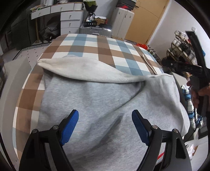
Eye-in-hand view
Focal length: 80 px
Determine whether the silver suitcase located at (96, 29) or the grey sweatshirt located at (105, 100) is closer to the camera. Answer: The grey sweatshirt.
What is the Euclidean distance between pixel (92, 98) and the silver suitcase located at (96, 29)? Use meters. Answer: About 1.132 m.
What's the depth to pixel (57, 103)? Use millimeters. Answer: About 149 mm.
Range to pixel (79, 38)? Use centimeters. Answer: About 39.6 cm.
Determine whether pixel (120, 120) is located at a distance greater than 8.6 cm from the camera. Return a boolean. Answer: True
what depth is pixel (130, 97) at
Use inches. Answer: About 7.9 in.
